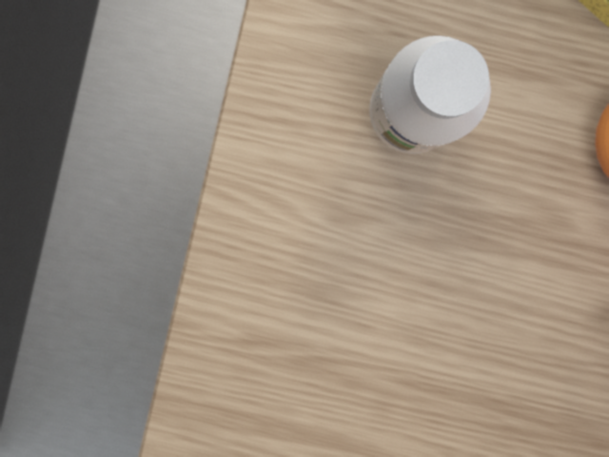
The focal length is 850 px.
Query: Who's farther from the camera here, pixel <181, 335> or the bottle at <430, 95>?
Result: Pixel <181, 335>.
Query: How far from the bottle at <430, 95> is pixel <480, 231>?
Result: Roughly 0.140 metres.
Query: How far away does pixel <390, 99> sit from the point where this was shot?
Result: Roughly 0.372 metres.
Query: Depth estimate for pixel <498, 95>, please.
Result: Roughly 0.458 metres.
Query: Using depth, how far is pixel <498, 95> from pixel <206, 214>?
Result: Roughly 0.169 metres.
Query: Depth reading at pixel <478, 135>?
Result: Roughly 0.459 metres.
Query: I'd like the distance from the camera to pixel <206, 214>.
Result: Roughly 0.461 metres.
